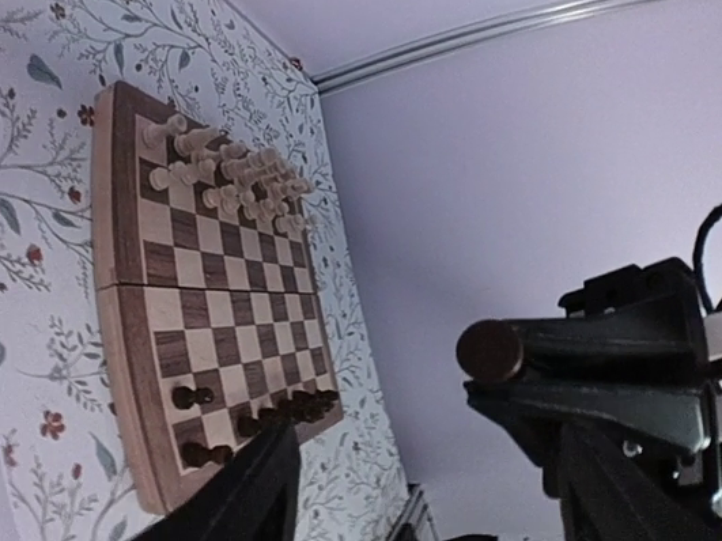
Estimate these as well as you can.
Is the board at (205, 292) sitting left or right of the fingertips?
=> left
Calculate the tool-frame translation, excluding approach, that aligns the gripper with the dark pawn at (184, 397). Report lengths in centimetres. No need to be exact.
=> left 15 and down 12
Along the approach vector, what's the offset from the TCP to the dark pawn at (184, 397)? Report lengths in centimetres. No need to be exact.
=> 11
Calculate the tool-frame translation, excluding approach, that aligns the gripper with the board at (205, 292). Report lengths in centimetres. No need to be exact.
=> left 16 and down 10
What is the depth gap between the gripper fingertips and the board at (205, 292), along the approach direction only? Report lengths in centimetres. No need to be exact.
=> 19
